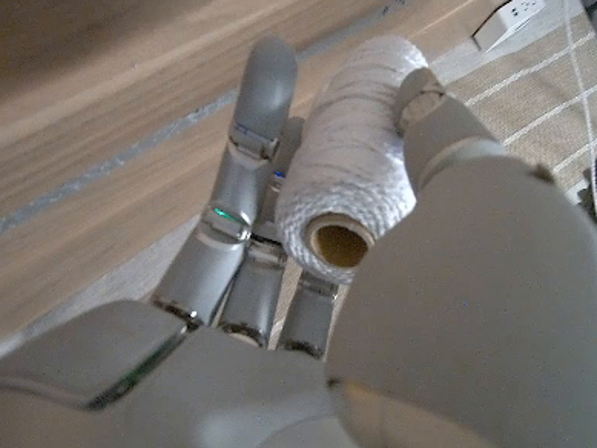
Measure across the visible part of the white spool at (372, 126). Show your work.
True span ≈ 9.2 cm
Endpoints: (319, 275), (405, 38)
Span in the image = √((405 - 319)² + (275 - 38)²) = 252 px
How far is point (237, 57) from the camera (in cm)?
26.4
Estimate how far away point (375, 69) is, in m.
0.124
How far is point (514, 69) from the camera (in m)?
0.751
